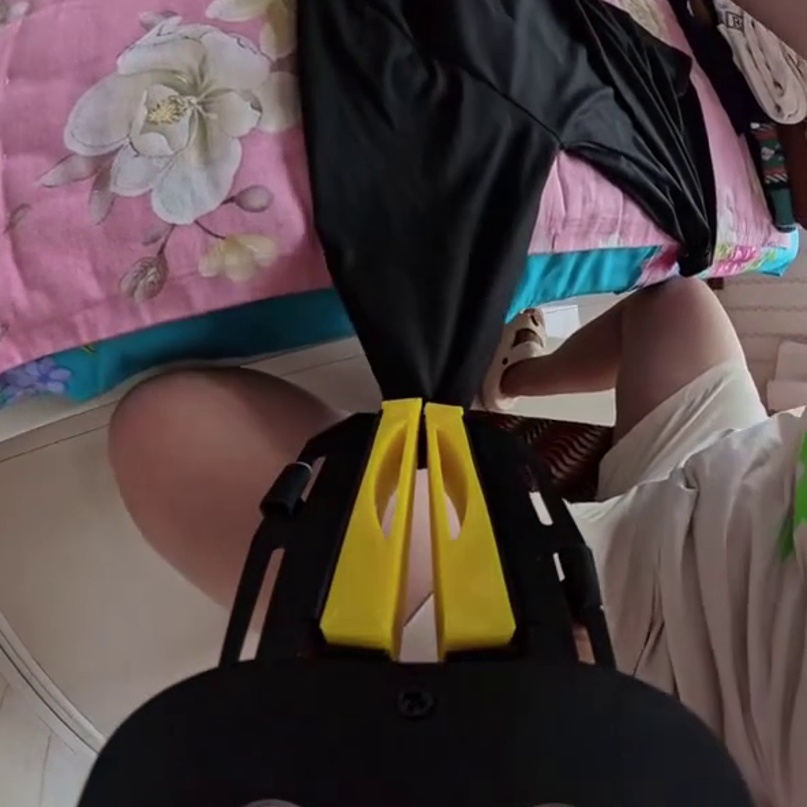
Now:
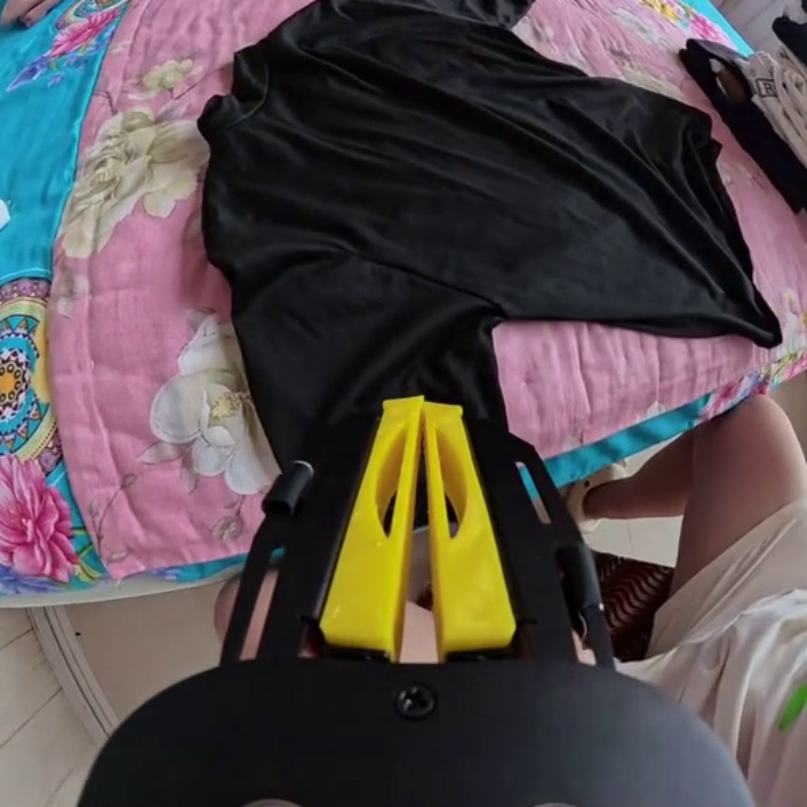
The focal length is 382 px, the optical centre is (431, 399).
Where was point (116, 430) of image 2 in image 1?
[17, 152]
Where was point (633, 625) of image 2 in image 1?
[578, 475]
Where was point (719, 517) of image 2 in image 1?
[657, 373]
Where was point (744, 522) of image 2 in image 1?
[686, 374]
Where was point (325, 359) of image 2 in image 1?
[305, 72]
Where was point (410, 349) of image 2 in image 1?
[401, 86]
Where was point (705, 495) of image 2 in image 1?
[640, 357]
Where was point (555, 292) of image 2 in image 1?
[541, 90]
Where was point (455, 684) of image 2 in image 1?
on the gripper
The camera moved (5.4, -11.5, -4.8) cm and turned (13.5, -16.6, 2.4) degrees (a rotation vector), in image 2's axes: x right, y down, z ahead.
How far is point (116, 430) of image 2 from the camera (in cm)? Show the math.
In image 1: (17, 152)
Lens distortion: too large to triangulate
Depth ≈ 23.4 cm
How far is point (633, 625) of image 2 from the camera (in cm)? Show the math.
In image 1: (578, 475)
Lens distortion: too large to triangulate
Depth ≈ 43.8 cm
